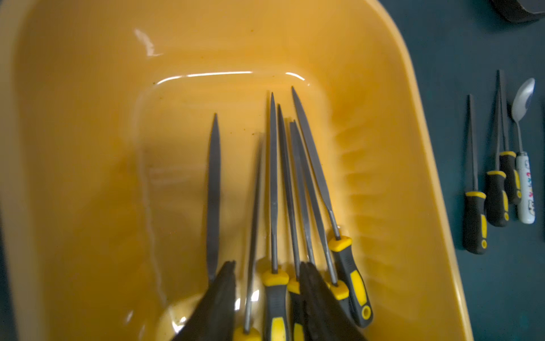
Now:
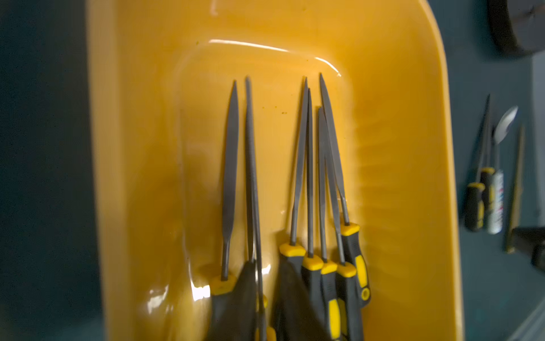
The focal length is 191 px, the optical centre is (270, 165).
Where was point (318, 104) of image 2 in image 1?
[293, 117]
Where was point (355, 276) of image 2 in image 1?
[350, 296]
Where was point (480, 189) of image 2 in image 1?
[501, 178]
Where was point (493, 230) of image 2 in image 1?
[527, 220]
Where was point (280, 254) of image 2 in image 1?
[263, 284]
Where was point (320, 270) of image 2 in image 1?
hidden
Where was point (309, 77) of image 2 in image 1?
[277, 93]
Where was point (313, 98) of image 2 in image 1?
[285, 113]
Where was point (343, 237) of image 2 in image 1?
[335, 253]
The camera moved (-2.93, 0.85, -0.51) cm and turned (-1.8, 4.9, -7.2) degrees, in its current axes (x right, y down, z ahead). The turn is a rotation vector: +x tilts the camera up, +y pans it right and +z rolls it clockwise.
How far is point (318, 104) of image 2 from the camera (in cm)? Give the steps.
In image 1: (293, 117)
Lens distortion: small
Without the rotation = (293, 117) rotated by (1.8, -4.9, 7.2) degrees = (283, 113)
Parallax in x = 283 - 318 = -35 px
Pixels from centre = 283 - 270 = 13 px
Depth = (focal length * move right - pixels from centre * move ahead) / parallax = (191 * (-2.93) - 13 * (-0.51)) / (-35) = (-559.63 - (-6.63)) / (-35) = -553 / (-35) = 15.8 cm
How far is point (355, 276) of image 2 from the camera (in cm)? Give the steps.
In image 1: (350, 296)
Lens distortion: small, but non-square pixels can throw off triangulation
Depth ≈ 13.6 cm
